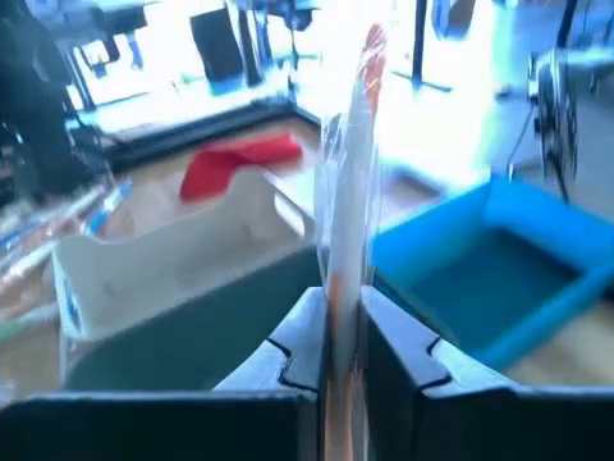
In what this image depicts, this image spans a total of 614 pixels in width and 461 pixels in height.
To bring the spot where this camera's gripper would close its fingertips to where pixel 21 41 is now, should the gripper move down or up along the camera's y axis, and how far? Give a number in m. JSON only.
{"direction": "up", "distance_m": 0.180}

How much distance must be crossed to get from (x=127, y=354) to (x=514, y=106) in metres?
2.897

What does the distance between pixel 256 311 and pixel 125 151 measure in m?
0.430

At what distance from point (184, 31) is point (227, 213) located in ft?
9.655

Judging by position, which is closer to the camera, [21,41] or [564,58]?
[21,41]

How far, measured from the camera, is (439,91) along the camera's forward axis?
115.92 inches

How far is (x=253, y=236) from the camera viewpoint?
0.435m

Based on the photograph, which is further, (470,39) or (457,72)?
(470,39)

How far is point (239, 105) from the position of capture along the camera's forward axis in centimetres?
72.9

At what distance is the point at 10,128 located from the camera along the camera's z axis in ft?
1.659

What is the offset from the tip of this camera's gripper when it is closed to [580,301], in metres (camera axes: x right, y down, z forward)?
(0.184, 0.032, 0.184)

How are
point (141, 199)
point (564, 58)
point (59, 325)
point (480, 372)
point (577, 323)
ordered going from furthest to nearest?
point (564, 58) > point (141, 199) > point (59, 325) > point (577, 323) > point (480, 372)

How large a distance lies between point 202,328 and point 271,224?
15.1 cm

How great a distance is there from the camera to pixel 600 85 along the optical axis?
2.778 m

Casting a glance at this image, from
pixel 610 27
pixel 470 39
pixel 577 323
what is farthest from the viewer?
pixel 470 39

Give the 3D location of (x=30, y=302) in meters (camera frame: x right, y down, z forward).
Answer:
(-0.263, 0.069, 0.389)

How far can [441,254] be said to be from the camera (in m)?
0.383

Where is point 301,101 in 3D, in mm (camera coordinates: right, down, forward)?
(-10, -220, 710)

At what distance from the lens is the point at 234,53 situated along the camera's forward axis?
3.006 meters

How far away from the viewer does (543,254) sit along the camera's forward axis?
1.213 ft

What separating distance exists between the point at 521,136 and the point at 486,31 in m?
2.234

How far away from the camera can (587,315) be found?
0.328m

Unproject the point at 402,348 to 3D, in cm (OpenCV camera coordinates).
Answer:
(1.6, 2.0, 7.0)

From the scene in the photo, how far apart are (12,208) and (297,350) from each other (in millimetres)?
586

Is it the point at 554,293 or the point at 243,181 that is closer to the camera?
the point at 554,293

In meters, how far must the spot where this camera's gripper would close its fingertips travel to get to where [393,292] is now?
0.166

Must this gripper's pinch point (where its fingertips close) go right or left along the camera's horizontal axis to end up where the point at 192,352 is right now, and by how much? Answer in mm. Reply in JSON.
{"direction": "left", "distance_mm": 89}
